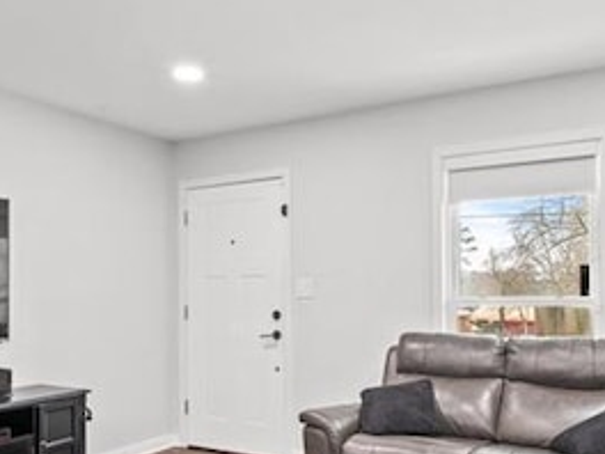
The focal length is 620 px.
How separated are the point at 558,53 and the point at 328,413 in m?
2.31

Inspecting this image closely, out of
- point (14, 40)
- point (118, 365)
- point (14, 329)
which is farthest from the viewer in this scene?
point (118, 365)

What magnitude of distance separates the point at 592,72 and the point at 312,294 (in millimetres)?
2296

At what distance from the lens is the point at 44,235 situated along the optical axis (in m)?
4.19

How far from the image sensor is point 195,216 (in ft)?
17.1

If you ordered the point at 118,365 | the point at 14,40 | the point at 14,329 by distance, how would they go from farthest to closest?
the point at 118,365 → the point at 14,329 → the point at 14,40

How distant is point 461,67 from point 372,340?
1.87 metres

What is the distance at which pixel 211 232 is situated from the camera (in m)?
5.12

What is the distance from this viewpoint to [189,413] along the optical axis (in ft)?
16.6

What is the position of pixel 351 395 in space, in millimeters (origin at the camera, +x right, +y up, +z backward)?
(349, -1225, -4399)

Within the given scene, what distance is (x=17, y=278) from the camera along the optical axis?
3.97 m

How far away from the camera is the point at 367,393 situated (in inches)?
133

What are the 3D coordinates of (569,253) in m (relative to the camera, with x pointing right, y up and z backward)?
(1.61, -0.18, -3.81)

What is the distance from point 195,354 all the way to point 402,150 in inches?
92.5

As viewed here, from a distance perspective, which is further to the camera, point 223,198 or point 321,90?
point 223,198

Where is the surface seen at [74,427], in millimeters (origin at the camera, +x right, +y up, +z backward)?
(-1388, -1228, -3661)

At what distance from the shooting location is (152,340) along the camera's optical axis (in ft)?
16.4

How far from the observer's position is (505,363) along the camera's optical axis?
11.3ft

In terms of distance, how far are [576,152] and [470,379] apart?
149 centimetres

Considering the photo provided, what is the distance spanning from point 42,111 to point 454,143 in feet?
9.09

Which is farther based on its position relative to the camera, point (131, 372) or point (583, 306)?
point (131, 372)

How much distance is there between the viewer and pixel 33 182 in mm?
4149
